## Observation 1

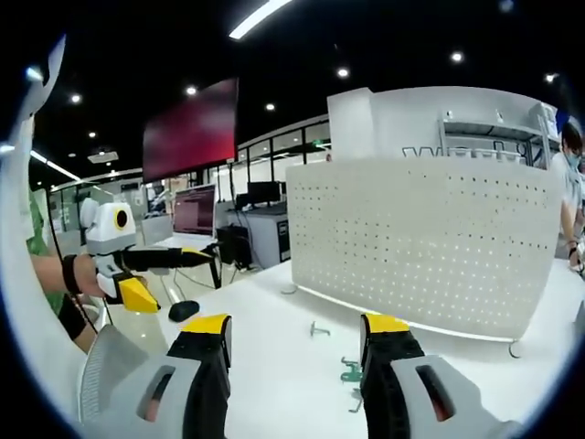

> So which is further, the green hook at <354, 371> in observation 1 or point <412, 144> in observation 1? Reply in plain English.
My answer is point <412, 144> in observation 1.
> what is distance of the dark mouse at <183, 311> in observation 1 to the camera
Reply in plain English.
42.3 cm.
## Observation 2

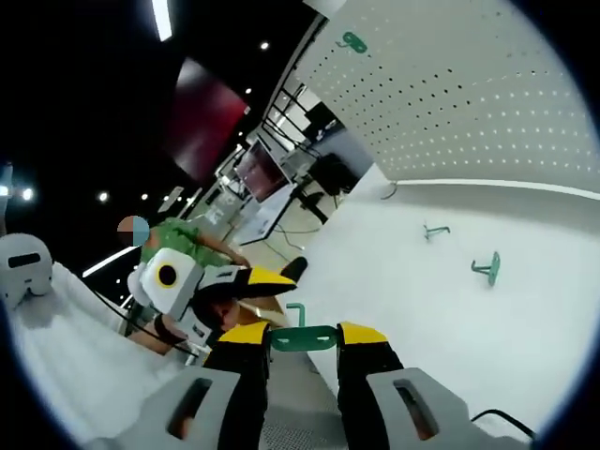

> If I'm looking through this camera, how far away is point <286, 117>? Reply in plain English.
Maybe 488.0 cm.
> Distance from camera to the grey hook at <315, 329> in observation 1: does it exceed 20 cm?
Yes
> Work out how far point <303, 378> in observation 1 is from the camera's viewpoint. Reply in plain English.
Point <303, 378> in observation 1 sits about 26.3 cm away.
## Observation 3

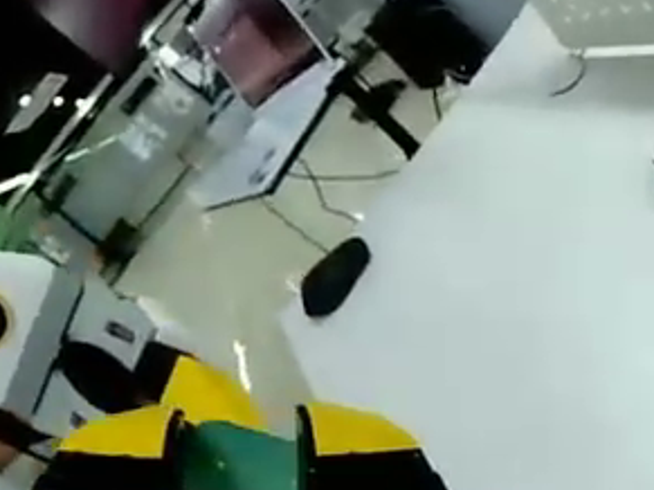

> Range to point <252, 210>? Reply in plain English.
Roughly 384.4 cm from the viewpoint.
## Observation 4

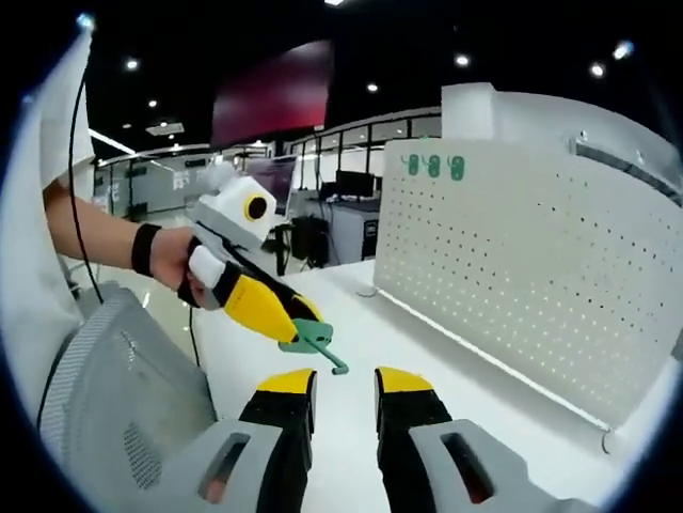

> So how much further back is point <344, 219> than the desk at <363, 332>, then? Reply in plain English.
Around 207.9 cm, I think.
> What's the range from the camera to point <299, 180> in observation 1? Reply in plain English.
I'd estimate 51.4 cm.
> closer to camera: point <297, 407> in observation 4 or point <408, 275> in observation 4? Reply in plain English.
That would be point <297, 407> in observation 4.
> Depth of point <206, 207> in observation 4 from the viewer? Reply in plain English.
I'd say 17.0 cm.
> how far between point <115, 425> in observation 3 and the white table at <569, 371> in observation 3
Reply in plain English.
~25.4 cm
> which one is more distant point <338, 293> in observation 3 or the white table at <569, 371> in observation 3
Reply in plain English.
Point <338, 293> in observation 3 is more distant.
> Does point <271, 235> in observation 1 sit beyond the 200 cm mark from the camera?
Yes
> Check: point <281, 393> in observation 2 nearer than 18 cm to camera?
No
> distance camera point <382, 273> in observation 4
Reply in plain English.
Its depth is about 55.0 cm.
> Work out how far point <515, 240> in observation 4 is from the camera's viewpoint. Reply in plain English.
Its depth is about 27.7 cm.
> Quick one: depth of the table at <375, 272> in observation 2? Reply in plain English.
That's 33.1 cm.
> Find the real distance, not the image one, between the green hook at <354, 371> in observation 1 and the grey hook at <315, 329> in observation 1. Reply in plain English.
Around 15.1 cm.
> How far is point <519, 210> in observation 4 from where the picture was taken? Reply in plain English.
Estimated at 26.3 cm.
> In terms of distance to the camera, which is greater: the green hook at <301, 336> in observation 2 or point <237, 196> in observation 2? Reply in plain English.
Point <237, 196> in observation 2, by depth.
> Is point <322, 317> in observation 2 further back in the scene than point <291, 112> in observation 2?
No
